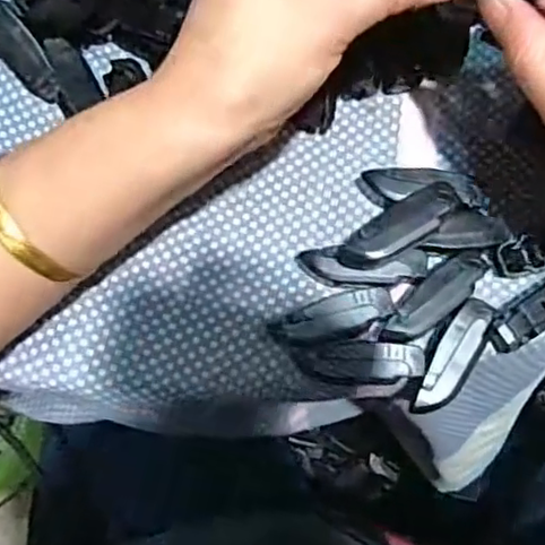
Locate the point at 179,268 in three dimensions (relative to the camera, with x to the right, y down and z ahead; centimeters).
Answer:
(-4.2, -0.2, 32.5)

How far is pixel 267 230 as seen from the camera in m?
0.328

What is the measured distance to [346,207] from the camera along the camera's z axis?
32.7cm

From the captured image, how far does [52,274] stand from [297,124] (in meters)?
0.137

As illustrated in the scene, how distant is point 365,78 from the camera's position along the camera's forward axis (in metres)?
0.335

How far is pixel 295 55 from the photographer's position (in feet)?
0.738

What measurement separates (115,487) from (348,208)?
287mm

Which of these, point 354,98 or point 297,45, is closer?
point 297,45

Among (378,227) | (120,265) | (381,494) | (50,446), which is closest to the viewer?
(378,227)

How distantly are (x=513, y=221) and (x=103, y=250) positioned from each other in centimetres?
18.2

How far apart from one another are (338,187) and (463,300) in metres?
0.079

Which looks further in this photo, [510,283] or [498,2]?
[510,283]

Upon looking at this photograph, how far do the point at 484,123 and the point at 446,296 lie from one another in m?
0.091

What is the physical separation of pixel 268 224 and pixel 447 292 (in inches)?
3.45

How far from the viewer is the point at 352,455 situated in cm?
85.1

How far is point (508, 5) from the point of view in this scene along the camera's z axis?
233mm

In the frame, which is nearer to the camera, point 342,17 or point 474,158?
point 342,17

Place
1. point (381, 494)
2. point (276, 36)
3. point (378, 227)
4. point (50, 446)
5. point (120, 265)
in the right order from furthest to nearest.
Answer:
point (381, 494) > point (50, 446) > point (120, 265) > point (378, 227) > point (276, 36)

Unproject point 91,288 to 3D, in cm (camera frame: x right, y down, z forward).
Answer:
(-8.1, 0.7, 32.3)

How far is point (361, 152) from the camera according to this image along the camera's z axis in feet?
1.087

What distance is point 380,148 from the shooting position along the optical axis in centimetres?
33.1

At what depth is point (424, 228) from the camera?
0.952 feet

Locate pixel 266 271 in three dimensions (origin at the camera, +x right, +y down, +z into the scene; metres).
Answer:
(-0.003, 0.000, 0.323)
